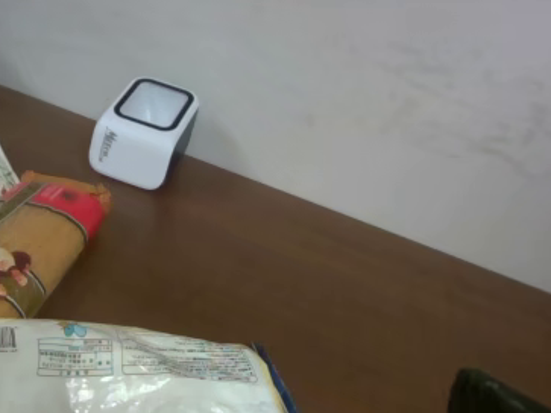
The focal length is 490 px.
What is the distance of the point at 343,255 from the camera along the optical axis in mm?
550

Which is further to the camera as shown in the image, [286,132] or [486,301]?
[286,132]

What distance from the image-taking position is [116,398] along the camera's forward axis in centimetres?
24.8

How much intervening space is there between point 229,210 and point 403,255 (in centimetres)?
20.9

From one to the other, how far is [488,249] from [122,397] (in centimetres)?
50.9

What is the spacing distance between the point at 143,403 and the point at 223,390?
0.047 meters

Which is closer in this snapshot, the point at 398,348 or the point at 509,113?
the point at 398,348

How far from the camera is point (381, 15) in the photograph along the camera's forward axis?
21.67 inches

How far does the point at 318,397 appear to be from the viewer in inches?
13.83

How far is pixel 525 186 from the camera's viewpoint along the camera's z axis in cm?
59.3

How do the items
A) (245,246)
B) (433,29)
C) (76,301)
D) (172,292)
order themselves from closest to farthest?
(76,301) < (172,292) < (245,246) < (433,29)

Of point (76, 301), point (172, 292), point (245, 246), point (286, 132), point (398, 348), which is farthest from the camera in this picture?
point (286, 132)

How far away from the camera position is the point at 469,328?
502 millimetres

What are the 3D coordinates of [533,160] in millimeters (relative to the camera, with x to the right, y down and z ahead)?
(278, -50, 581)

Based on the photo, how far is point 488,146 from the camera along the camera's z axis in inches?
22.99

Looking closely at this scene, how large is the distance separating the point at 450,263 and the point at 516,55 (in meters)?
0.238

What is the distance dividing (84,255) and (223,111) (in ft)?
0.965

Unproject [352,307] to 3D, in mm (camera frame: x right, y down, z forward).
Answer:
(69, 93, 469)

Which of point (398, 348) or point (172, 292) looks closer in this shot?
point (172, 292)

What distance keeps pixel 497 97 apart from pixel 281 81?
0.765ft

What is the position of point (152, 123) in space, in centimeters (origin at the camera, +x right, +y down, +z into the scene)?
(-13.6, -9.1, 53.0)

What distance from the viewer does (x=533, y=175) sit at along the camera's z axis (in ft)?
1.925

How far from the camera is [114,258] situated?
1.345 feet
